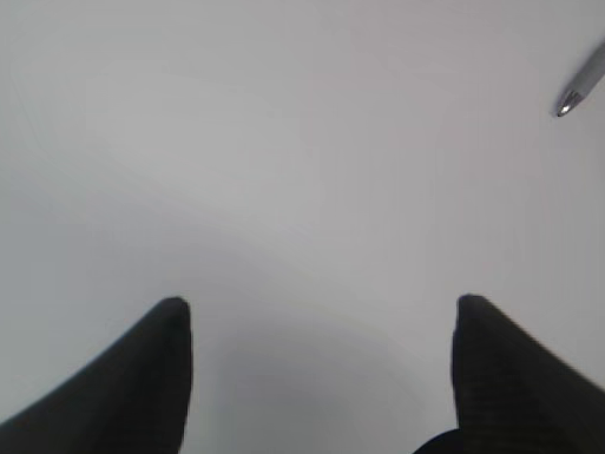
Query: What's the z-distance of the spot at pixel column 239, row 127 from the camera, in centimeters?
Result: 29.8 centimeters
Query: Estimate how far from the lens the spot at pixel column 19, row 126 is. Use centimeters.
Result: 27.9 centimeters
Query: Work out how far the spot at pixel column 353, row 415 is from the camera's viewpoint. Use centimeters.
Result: 31.3 centimeters
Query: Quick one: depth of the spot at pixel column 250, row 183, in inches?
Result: 11.8 inches
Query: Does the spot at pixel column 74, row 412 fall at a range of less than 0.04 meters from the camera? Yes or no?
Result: no
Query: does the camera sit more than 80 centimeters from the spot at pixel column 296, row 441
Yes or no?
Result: no
